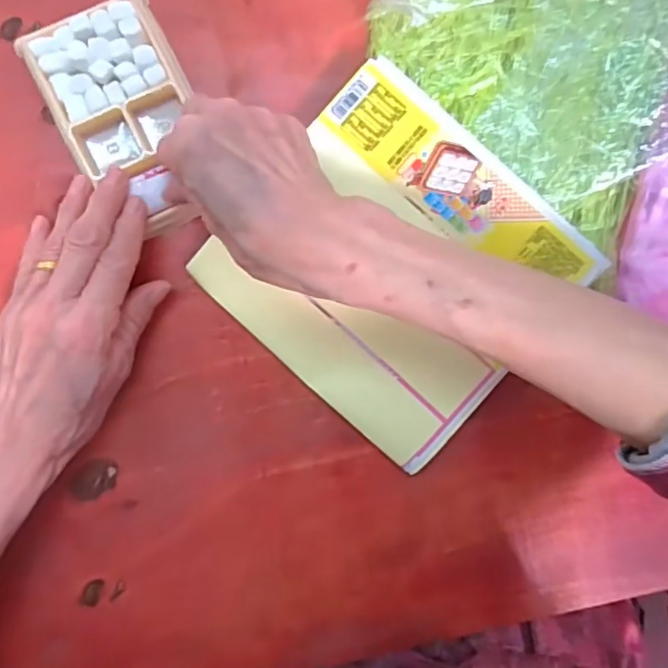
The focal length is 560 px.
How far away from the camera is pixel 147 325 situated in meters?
0.322

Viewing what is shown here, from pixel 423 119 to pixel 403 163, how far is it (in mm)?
27

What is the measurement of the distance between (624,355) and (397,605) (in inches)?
8.27

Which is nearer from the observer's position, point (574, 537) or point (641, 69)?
point (641, 69)

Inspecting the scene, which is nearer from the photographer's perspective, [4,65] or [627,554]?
[4,65]

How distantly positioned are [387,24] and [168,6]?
132 millimetres

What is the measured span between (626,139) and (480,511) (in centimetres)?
22.8

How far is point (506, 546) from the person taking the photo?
1.122ft

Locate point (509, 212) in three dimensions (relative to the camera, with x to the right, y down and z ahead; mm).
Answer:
(98, -68, 303)

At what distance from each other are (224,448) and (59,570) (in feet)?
0.360

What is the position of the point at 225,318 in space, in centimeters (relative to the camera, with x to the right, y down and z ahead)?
(-6.3, -1.0, 32.5)

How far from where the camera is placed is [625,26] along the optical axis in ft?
0.923

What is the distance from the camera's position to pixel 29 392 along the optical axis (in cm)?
28.0

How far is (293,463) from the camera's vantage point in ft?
1.082

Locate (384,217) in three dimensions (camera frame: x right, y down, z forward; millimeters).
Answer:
(23, -53, 247)

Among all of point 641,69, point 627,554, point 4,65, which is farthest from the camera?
point 627,554

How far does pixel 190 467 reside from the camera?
0.327 meters

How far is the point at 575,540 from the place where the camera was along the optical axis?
0.346 meters

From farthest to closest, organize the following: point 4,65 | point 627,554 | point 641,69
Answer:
point 627,554, point 4,65, point 641,69

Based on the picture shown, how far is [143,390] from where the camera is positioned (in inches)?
12.79

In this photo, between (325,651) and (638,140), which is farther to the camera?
(325,651)

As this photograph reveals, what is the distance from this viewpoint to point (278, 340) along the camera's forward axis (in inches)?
12.78

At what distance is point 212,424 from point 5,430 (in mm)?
102
